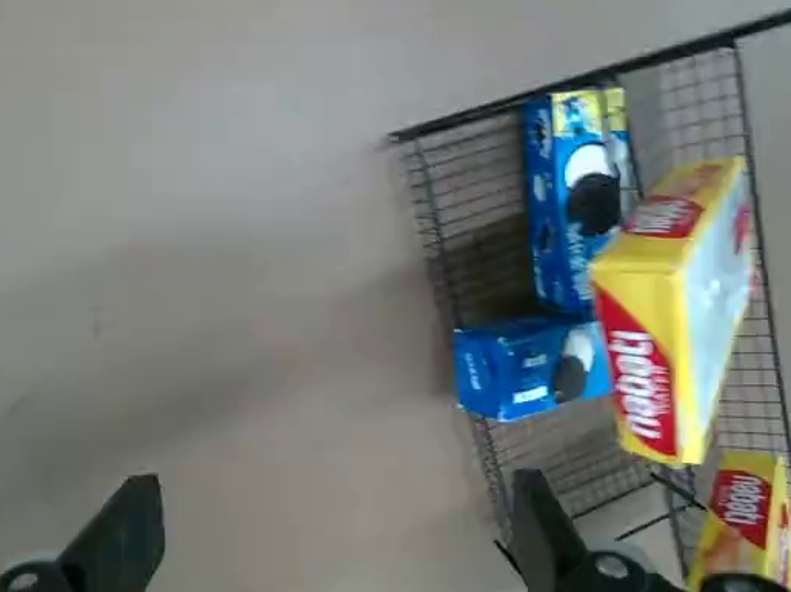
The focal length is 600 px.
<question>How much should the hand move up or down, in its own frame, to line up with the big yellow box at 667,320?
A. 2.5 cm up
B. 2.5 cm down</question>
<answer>A</answer>
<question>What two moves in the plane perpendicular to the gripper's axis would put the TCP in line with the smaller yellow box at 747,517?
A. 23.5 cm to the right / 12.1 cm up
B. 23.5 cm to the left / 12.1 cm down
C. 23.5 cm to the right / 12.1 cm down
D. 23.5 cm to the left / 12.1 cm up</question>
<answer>C</answer>
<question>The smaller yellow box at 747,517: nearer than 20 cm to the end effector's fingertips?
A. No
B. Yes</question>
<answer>A</answer>
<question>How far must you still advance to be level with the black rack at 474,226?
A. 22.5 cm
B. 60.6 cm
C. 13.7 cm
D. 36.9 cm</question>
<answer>D</answer>
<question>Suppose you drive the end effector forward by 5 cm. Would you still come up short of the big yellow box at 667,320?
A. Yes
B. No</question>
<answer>A</answer>
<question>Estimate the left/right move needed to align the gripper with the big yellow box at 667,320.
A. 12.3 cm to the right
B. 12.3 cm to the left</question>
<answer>A</answer>
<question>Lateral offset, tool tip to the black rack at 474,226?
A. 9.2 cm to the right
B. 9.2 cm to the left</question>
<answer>A</answer>
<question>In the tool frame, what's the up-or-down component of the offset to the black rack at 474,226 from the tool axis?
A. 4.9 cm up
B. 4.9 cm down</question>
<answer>A</answer>
